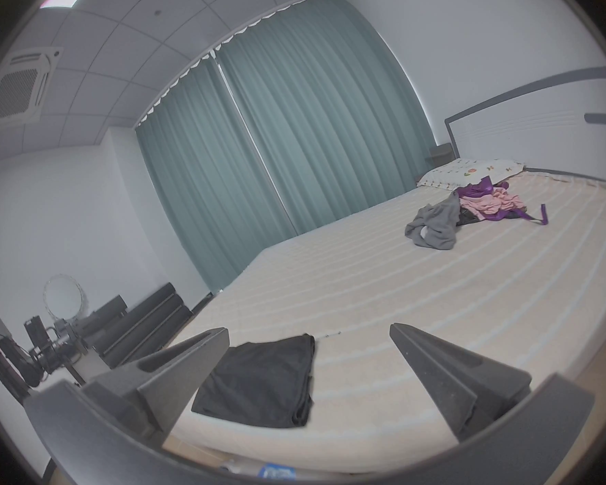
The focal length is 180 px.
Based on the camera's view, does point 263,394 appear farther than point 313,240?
No

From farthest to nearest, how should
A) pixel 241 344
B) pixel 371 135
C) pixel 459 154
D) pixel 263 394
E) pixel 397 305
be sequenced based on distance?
pixel 371 135
pixel 459 154
pixel 241 344
pixel 397 305
pixel 263 394

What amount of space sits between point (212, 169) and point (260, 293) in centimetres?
170.1

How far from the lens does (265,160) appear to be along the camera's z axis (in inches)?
66.72

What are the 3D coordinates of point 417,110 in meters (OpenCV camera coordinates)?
(1.120, -1.287, 1.289)

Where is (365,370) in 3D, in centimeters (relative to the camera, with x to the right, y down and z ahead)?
(11.3, 23.4, 27.1)

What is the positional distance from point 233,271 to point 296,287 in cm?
178.8

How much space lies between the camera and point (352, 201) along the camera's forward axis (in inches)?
66.73

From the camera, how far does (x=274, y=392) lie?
0.291m

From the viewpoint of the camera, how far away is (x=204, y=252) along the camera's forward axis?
220.9 centimetres

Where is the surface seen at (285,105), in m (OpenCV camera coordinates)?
(-0.174, -1.352, 1.478)

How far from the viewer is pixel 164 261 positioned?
6.239 feet

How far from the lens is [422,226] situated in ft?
1.875

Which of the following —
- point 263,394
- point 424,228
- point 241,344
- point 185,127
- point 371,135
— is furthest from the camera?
point 185,127

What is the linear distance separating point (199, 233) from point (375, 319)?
7.695ft

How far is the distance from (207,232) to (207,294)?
3.055ft

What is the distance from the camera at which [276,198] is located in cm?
180.1

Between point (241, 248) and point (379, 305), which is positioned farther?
point (241, 248)

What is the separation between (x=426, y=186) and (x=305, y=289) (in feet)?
4.179

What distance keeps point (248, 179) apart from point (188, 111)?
1256 mm

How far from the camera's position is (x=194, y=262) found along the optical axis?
2.293 m

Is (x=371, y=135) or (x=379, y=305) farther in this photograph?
(x=371, y=135)

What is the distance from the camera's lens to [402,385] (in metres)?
0.212
